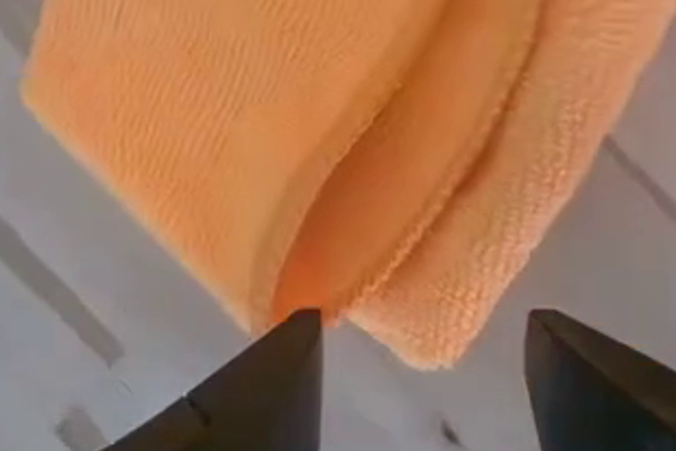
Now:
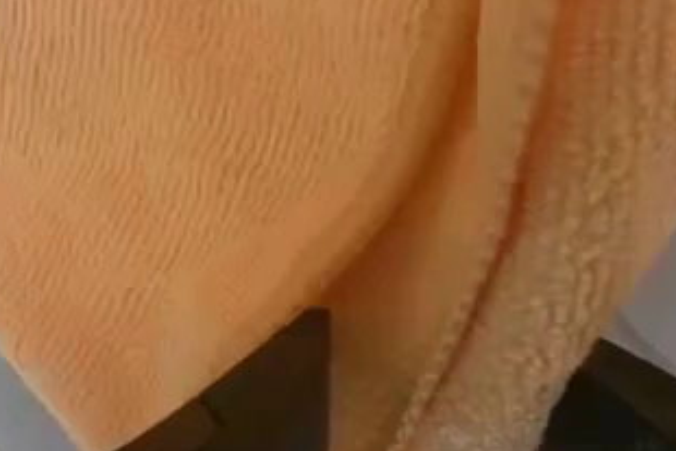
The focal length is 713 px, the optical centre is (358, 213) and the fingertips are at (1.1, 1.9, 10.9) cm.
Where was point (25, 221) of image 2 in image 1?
[119, 78]
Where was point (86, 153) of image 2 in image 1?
[168, 22]
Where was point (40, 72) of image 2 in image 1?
out of view
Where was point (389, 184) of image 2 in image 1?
[420, 20]
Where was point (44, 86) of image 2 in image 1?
out of view
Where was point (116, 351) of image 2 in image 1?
[201, 180]
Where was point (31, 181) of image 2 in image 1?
[123, 46]
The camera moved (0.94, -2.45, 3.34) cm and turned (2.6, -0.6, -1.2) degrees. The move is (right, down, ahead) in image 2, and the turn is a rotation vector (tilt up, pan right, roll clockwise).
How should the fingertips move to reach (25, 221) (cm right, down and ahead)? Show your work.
In image 1: (119, 78)
Lens distortion: small
Corrected for the turn = (119, 78) rotated by (-2.6, 0.6, 1.2) degrees = (132, 107)
Parallax in y = 107 - 221 = -114 px
Pixels from centre = 107 - 213 = -106 px
Depth = (focal length * move down - pixels from centre * move ahead) / parallax = (713 * (-2.45) - (-106) * 3.34) / (-114) = (-1746.85 - (-354.04)) / (-114) = -1392.81 / (-114) = 12.2 cm
Right of the camera = (x - centre x) * depth / focal length = (25 - 358) * 12.2 / 713 = -5.7 cm
Down from the camera = (y - centre y) * depth / focal length = (221 - 213) * 12.2 / 713 = 0.1 cm
Offset = (right, down, depth) - fingertips = (-5.7, 0.1, 12.2) - (1.1, 1.9, 10.9) = (-6.8, -1.8, 1.3) cm
Between the fingers? no
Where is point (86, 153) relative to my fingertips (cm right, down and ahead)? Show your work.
In image 1: (168, 22)
Lens distortion: small
Corrected for the turn = (168, 22) rotated by (-2.6, 0.6, 1.2) degrees = (182, 53)
Parallax in y = 53 - 153 = -100 px
Pixels from centre = 53 - 213 = -160 px
Depth = (focal length * move down - pixels from centre * move ahead) / parallax = (713 * (-2.45) - (-160) * 3.34) / (-100) = (-1746.85 - (-534.4)) / (-100) = -1212.45 / (-100) = 12.1 cm
Right of the camera = (x - centre x) * depth / focal length = (86 - 358) * 12.1 / 713 = -4.6 cm
Down from the camera = (y - centre y) * depth / focal length = (153 - 213) * 12.1 / 713 = -1.0 cm
Offset = (right, down, depth) - fingertips = (-4.6, -1.0, 12.1) - (1.1, 1.9, 10.9) = (-5.7, -2.9, 1.2) cm
Between the fingers? no
